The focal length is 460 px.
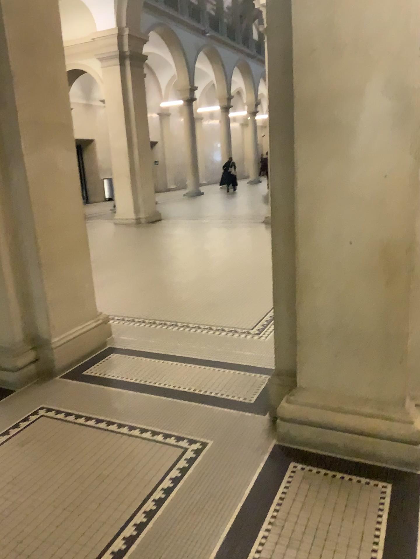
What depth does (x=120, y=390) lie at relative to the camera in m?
3.23

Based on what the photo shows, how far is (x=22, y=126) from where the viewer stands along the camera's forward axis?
3.23m

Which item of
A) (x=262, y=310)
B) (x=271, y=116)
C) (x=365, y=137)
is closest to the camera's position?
(x=365, y=137)

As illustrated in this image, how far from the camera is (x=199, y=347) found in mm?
3914

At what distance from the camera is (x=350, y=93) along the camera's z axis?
2045mm

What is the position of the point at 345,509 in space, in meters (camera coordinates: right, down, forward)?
(0.60, 1.04, 2.04)

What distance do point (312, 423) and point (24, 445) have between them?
5.30ft

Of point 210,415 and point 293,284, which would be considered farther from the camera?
point 210,415

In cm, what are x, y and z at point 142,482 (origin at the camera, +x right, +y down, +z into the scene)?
(-33, 102, 227)

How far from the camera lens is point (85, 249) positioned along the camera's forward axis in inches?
151

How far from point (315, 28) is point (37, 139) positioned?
209 cm

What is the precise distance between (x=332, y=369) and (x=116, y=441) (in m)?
1.27

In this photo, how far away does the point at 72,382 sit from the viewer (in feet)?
11.1

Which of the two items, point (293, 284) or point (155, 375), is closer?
point (293, 284)

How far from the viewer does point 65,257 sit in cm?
360

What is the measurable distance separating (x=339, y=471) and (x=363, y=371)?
502mm

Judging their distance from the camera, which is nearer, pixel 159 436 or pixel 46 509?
pixel 46 509

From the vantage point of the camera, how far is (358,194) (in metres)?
2.13

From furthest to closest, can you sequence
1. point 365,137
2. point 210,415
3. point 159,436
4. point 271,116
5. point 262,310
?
1. point 262,310
2. point 210,415
3. point 159,436
4. point 271,116
5. point 365,137

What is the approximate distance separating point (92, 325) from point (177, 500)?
6.74 feet

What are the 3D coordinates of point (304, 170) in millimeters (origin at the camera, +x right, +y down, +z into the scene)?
(453, -492, 2217)

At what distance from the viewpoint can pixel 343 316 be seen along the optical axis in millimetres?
2301

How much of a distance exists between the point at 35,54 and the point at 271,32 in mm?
1756
